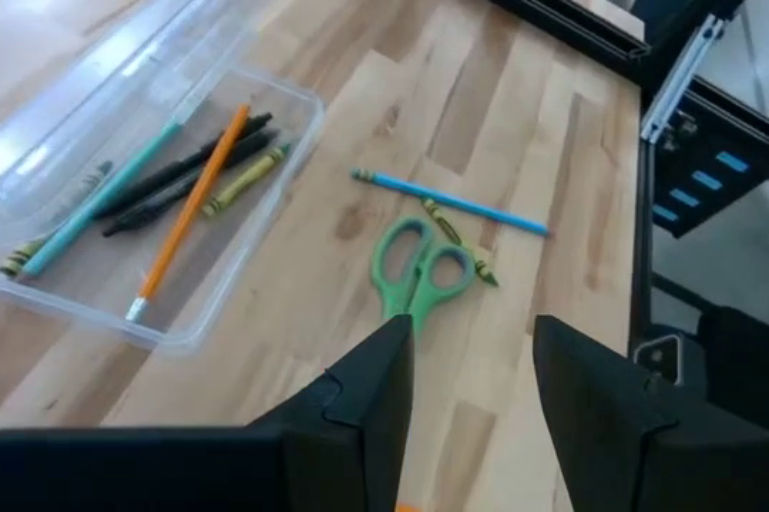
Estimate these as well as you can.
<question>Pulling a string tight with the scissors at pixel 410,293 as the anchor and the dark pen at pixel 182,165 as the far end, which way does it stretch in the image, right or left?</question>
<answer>left</answer>
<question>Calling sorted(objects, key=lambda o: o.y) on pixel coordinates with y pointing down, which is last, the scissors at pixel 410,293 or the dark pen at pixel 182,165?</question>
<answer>the scissors</answer>
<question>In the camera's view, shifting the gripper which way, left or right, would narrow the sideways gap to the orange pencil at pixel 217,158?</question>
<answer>left</answer>
